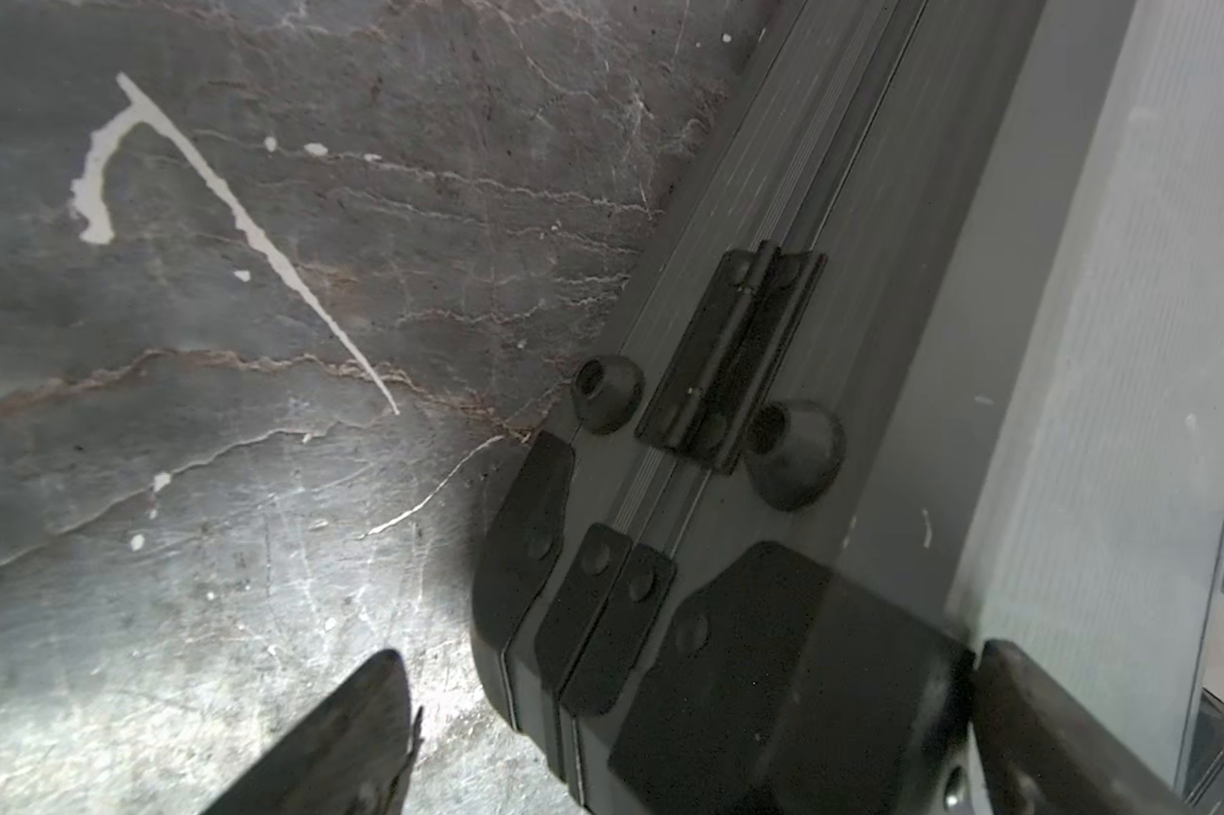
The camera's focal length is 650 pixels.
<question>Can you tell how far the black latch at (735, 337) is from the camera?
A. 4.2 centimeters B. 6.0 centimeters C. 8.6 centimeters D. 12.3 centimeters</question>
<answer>D</answer>
